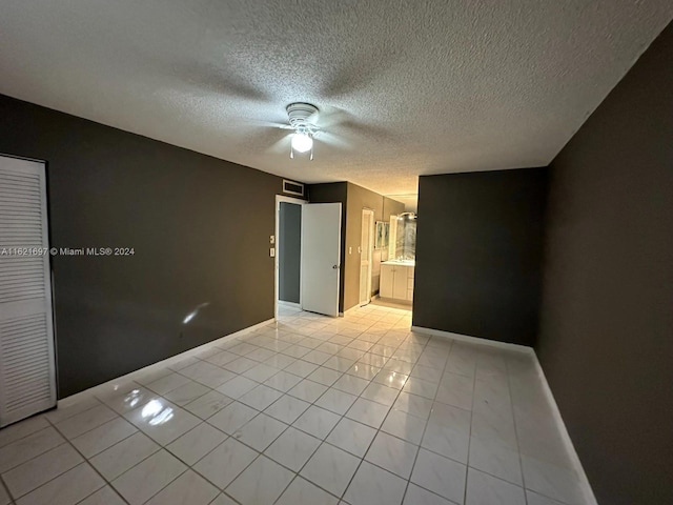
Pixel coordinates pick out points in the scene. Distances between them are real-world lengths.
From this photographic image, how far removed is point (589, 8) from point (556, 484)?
8.11 feet

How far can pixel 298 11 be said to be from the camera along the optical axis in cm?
111

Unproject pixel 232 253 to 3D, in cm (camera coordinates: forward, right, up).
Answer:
(368, -142, -1)

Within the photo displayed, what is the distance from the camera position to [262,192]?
406cm

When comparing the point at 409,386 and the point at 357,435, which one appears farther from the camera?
the point at 409,386

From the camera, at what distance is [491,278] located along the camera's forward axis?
12.2ft

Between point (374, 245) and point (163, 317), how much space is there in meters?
4.17

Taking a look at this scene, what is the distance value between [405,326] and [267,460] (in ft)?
10.2

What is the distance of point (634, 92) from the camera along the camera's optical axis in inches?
54.4

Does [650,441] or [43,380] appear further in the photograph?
[43,380]

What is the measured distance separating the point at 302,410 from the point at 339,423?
1.12 feet

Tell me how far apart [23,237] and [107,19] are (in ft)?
5.96

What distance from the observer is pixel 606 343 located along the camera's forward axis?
1.54 metres

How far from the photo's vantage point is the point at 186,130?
2.48 metres

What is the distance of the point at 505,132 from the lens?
7.57 ft

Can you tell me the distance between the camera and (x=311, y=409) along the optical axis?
7.48ft

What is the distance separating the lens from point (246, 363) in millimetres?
3064

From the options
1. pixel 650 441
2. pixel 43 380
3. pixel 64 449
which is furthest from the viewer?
pixel 43 380

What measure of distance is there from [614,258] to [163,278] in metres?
3.71

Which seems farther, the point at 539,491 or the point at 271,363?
the point at 271,363

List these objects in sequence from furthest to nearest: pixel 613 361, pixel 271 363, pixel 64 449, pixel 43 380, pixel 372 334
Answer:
pixel 372 334 > pixel 271 363 > pixel 43 380 > pixel 64 449 > pixel 613 361

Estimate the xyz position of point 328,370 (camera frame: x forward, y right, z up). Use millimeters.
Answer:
(2941, -86, -1294)

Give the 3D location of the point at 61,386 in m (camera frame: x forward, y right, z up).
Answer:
(2.22, -2.27, -1.11)
